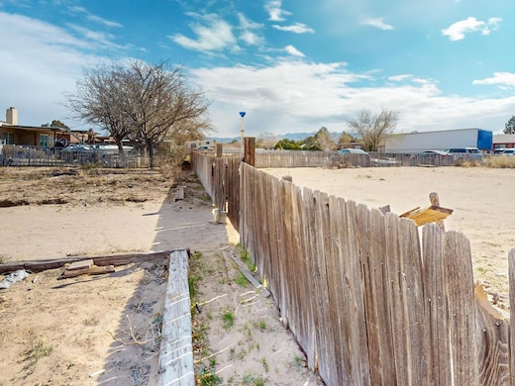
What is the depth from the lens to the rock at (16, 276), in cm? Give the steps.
Opposite edges: (4, 280), (26, 271)
True size across the line of sight ≈ 31.8 cm
Size in the image = √((26 - 4)² + (280 - 271)²) = 24 px
Focal length ≈ 310 px
Depth = focal length × true size / size in the image = 310 × 31.8 / 24 = 410.8 cm
